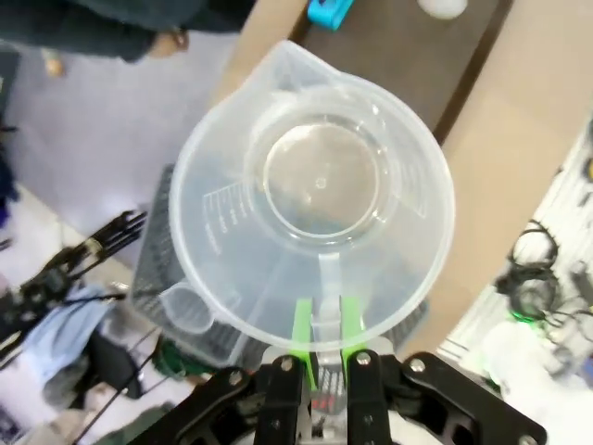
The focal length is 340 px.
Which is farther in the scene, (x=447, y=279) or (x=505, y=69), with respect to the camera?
(x=447, y=279)

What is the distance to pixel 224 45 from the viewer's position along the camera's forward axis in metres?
1.364

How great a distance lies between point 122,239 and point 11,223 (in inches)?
76.71

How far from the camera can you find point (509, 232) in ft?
1.695

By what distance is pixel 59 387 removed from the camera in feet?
4.576

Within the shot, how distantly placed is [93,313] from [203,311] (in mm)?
1449

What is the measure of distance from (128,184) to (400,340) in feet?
5.510

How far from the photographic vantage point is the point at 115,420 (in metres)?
2.041

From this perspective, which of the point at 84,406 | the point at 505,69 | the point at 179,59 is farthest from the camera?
the point at 84,406

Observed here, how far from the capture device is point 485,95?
45.7 cm

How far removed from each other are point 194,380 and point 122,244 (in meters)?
0.986

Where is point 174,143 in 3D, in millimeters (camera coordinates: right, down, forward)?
(-615, -418, 1553)

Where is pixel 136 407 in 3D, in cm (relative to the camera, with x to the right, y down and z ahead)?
(-115.6, 127.7, 196.2)

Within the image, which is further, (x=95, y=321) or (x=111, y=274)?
(x=111, y=274)

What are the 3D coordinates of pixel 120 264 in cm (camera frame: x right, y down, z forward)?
(-107.4, 22.2, 182.8)

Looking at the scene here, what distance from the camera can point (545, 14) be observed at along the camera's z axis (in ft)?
1.244

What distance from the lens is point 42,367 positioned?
132.2 centimetres

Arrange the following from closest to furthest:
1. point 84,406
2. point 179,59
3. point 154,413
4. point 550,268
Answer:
point 550,268, point 154,413, point 179,59, point 84,406

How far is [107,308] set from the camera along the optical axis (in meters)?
1.701

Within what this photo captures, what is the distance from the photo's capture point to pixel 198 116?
148.9 centimetres

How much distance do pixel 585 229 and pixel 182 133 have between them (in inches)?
63.95

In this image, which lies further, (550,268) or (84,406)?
(84,406)

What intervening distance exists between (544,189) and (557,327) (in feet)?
1.322
